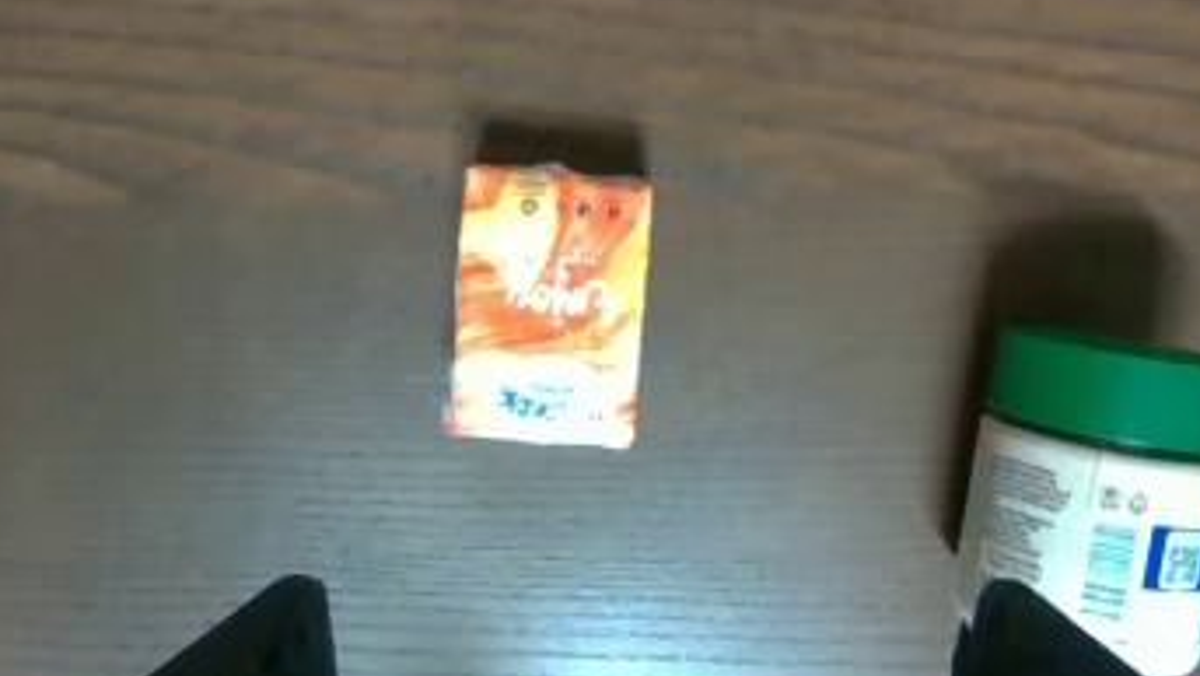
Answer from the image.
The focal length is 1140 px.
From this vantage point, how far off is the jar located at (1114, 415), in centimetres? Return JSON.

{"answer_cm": 28.6}

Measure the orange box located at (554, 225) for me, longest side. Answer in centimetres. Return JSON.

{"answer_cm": 7.4}

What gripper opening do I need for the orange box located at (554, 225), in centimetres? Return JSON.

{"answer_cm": 4.9}

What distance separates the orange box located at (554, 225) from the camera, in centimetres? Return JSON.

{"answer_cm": 30.8}

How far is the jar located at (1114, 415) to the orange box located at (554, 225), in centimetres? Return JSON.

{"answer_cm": 15.2}

